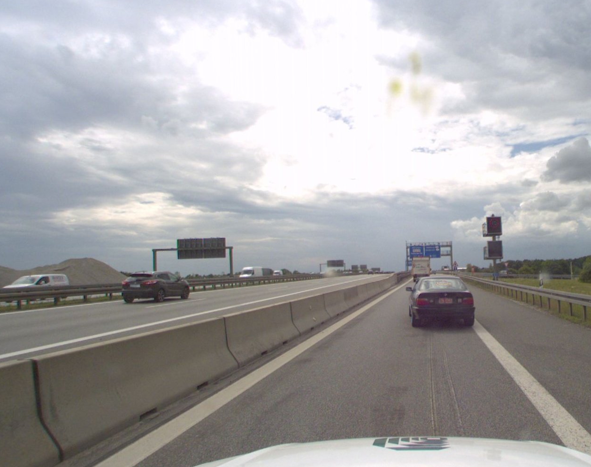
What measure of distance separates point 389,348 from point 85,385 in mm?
5354

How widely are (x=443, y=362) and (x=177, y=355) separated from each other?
3.87 metres

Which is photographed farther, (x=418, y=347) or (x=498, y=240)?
(x=498, y=240)

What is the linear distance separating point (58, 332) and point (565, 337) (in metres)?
12.9

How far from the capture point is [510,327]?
1058 cm

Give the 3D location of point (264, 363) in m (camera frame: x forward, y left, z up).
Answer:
(7.76, 0.45, -2.11)

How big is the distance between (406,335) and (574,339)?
3.71 metres

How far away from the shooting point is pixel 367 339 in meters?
9.80

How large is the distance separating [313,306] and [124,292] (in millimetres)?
12200

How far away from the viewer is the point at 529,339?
28.2 feet

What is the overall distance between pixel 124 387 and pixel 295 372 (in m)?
2.55

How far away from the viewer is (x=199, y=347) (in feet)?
22.1

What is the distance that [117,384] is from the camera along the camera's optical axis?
513 cm

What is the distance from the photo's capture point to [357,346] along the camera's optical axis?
906 cm

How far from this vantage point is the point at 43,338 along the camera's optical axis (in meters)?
12.6

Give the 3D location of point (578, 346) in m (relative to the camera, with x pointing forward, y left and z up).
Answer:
(7.58, -5.36, -2.09)

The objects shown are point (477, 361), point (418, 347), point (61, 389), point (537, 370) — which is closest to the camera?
point (61, 389)

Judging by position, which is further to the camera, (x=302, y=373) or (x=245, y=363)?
(x=245, y=363)

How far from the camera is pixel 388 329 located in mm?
11403

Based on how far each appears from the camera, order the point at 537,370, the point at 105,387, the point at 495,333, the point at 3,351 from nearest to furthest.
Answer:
1. the point at 105,387
2. the point at 537,370
3. the point at 495,333
4. the point at 3,351

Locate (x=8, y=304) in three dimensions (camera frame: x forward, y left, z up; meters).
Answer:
(25.16, 12.93, -3.39)

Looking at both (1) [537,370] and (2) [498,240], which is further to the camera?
(2) [498,240]

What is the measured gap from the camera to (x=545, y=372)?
5.77 meters
